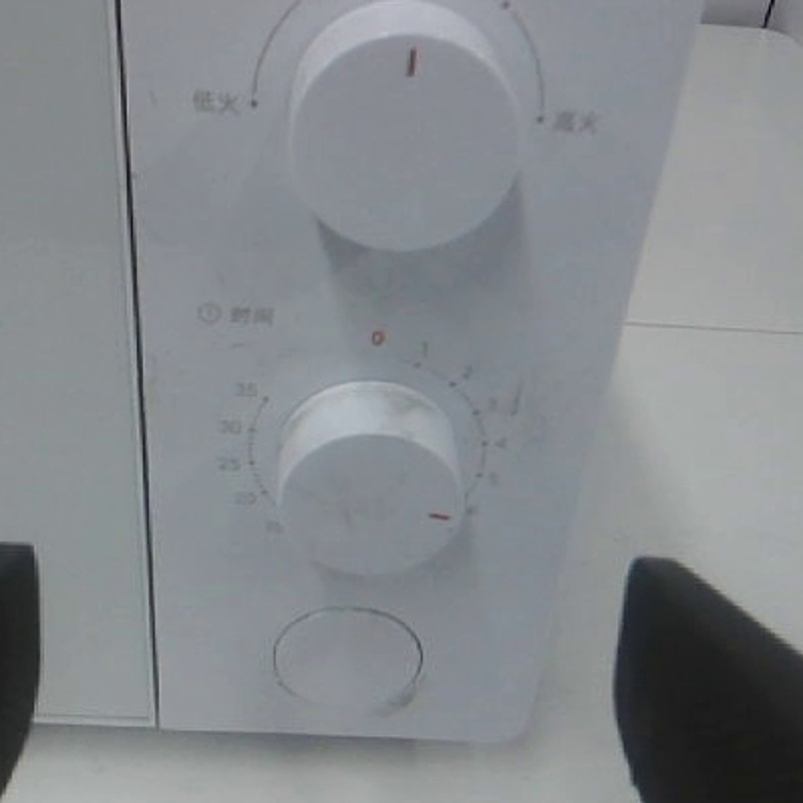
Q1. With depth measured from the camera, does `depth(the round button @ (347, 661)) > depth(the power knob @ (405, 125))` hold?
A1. Yes.

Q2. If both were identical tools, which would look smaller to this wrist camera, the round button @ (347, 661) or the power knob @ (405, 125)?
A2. The round button.

